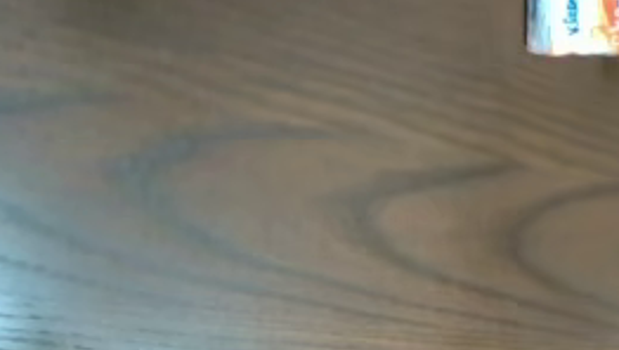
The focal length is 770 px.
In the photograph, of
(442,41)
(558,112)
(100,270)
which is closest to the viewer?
(100,270)

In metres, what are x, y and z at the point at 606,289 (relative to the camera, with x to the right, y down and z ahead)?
(0.181, 0.070, 0.454)

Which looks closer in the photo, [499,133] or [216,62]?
[216,62]

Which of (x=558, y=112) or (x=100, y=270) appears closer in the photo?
(x=100, y=270)

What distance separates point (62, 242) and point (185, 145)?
70 millimetres

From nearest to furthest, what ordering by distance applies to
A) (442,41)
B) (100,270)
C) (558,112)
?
(100,270) < (442,41) < (558,112)

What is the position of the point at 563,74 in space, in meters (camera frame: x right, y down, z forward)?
(0.144, -0.057, 0.426)

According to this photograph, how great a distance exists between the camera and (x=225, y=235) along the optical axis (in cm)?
37.5

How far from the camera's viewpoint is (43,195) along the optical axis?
34.7 cm

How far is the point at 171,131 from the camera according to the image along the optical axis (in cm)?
36.2

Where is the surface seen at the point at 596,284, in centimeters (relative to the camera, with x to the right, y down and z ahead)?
(17.4, 6.7, 45.2)

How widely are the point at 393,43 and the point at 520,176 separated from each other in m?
0.107

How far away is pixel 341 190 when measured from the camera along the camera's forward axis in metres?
0.392

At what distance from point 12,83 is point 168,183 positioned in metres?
0.079

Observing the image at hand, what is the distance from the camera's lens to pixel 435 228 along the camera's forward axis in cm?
41.2

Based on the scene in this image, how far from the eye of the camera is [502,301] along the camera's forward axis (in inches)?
16.96

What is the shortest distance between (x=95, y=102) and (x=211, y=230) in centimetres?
7.9

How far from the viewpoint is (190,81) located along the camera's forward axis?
361 mm

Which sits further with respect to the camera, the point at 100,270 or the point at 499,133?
the point at 499,133

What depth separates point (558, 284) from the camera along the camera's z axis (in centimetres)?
44.2

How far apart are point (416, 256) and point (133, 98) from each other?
0.549 ft

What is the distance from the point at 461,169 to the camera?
1.351 ft

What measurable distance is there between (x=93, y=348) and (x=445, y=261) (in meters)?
0.185
